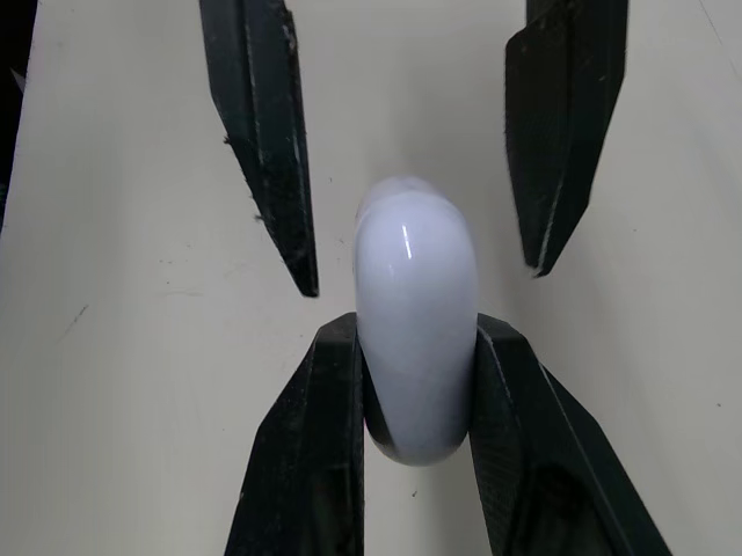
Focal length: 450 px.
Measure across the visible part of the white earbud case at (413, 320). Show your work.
Real size ≈ 2.0 cm
Endpoints: (357, 323), (477, 317)
Size in pixels = sqrt((477 - 357)^2 + (323 - 317)^2) = 120 px
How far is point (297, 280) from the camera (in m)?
0.08
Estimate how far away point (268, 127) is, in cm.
7.3
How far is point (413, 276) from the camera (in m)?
0.07
